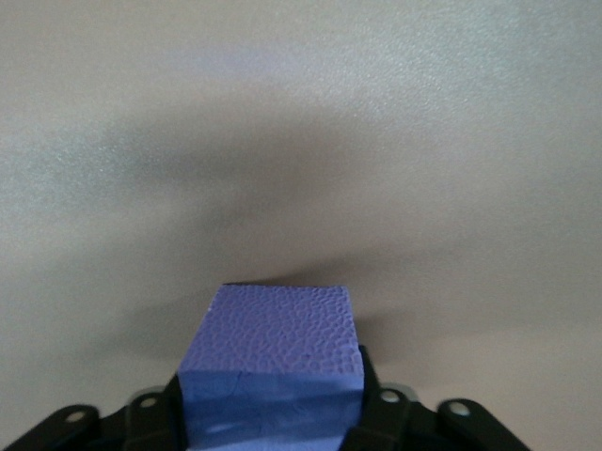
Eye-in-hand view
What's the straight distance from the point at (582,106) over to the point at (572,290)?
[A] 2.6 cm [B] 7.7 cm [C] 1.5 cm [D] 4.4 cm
[B] 7.7 cm
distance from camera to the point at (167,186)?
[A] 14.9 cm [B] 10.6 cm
[A] 14.9 cm
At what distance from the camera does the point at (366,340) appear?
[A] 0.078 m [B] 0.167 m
[B] 0.167 m
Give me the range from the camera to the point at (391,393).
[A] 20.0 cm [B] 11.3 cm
[B] 11.3 cm
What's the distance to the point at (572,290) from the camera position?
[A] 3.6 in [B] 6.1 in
[B] 6.1 in
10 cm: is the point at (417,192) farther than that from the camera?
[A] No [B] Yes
[B] Yes
